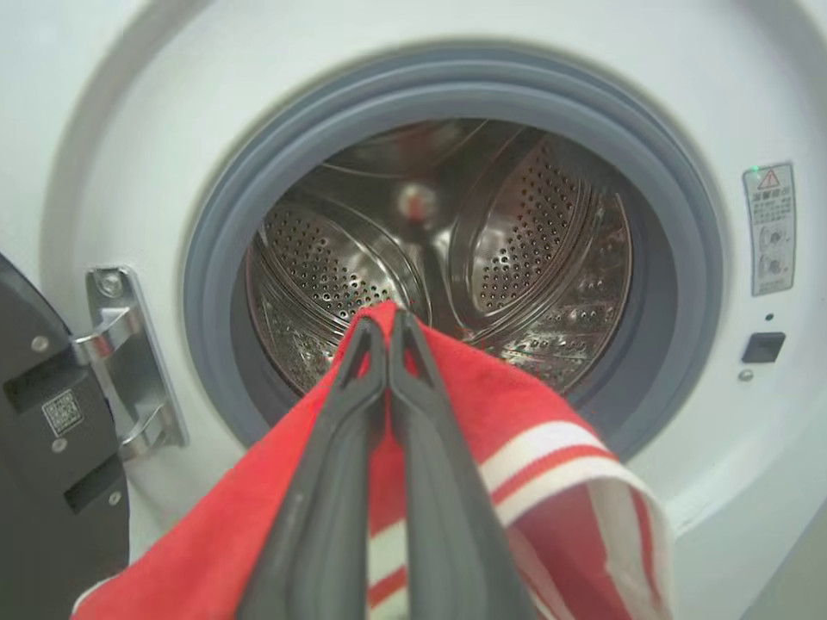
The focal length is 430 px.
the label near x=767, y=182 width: 1.0 in
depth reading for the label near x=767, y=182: 8.8 in
